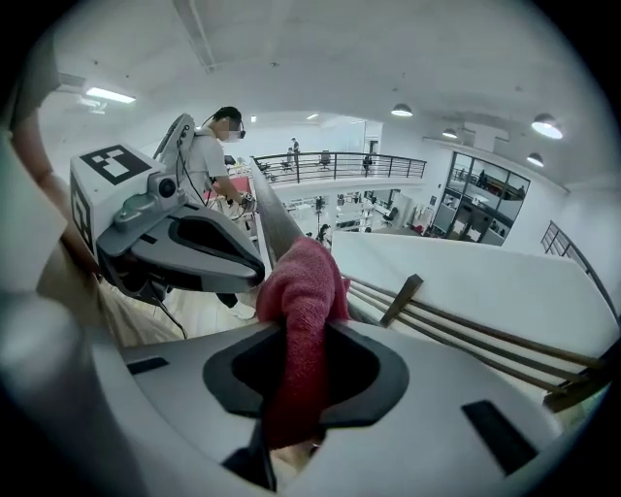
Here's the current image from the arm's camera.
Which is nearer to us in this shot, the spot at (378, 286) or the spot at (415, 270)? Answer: spot at (415, 270)
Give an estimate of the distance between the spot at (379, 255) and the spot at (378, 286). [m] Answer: 0.56
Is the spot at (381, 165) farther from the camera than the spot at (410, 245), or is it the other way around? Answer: spot at (381, 165)
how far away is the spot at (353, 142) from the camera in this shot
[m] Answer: 5.41
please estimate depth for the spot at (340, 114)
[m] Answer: 3.49
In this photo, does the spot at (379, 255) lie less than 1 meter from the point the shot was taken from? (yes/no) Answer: no
